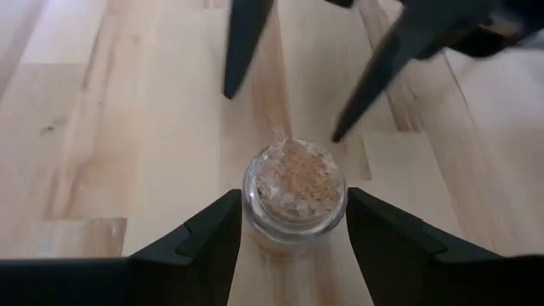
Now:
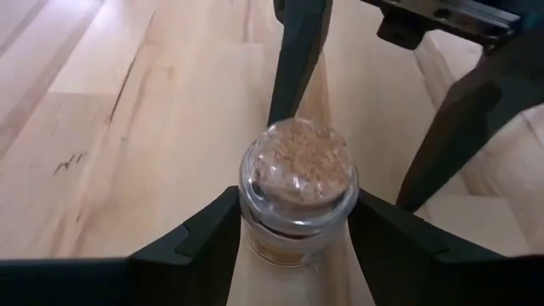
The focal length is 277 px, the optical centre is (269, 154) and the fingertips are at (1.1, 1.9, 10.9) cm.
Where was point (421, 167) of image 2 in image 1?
[348, 104]
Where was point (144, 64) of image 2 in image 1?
[111, 33]
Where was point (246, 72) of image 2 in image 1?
[208, 36]
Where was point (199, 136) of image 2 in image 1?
[168, 98]
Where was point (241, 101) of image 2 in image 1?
[205, 64]
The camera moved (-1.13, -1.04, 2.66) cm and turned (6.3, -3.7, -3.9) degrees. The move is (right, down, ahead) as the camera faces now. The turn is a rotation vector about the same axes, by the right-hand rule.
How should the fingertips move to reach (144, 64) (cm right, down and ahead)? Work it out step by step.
In image 1: (111, 33)
Lens distortion: small
Corrected for the turn = (111, 33) rotated by (-6.3, 3.7, 3.9) degrees = (147, 62)
Disparity in x = 147 − 144 = 3 px, too small to triangulate
Depth ≈ 18.9 cm
Right of the camera = (x − centre x) × depth ÷ focal length = (144 − 269) × 18.9 ÷ 277 = -8.5 cm
Down from the camera = (y − centre y) × depth ÷ focal length = (64 − 154) × 18.9 ÷ 277 = -6.1 cm
Offset = (right, down, depth) − fingertips = (-8.5, -6.1, 18.9) − (1.1, 1.9, 10.9) = (-9.6, -8.0, 8.0) cm
Between the fingers? no
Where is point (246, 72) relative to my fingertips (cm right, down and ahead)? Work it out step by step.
In image 1: (208, 36)
Lens distortion: small, but there's too little parallax to triangulate reliably
Depth ≈ 18.8 cm
Right of the camera = (x − centre x) × depth ÷ focal length = (246 − 269) × 18.8 ÷ 277 = -1.6 cm
Down from the camera = (y − centre y) × depth ÷ focal length = (72 − 154) × 18.8 ÷ 277 = -5.6 cm
Offset = (right, down, depth) − fingertips = (-1.6, -5.6, 18.8) − (1.1, 1.9, 10.9) = (-2.7, -7.5, 7.9) cm
Between the fingers? no
